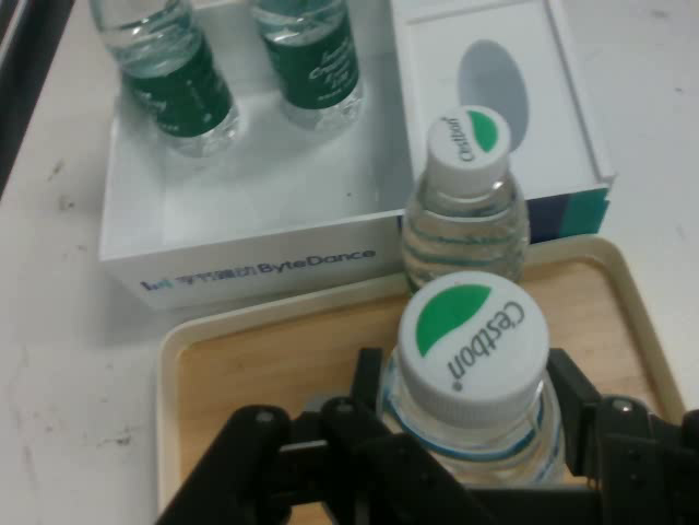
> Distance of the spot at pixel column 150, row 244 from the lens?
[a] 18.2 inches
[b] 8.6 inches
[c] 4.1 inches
a
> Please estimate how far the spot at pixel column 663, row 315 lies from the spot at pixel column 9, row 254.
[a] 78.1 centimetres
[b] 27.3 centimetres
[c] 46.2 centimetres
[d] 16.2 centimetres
c
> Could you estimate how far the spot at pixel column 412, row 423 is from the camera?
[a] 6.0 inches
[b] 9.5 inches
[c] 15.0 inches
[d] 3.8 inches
a
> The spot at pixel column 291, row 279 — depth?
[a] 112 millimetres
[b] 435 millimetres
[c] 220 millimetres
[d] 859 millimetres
b
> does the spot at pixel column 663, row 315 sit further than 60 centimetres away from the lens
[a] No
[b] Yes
a
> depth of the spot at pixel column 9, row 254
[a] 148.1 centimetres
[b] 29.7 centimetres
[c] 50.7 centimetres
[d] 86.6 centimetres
c
